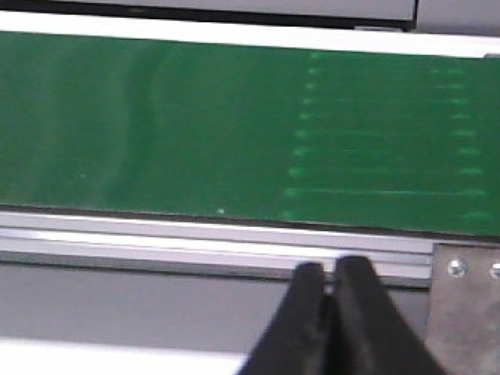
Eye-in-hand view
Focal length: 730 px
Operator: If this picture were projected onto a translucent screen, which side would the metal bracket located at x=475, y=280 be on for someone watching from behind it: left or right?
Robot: left
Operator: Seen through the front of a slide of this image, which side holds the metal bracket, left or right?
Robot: right
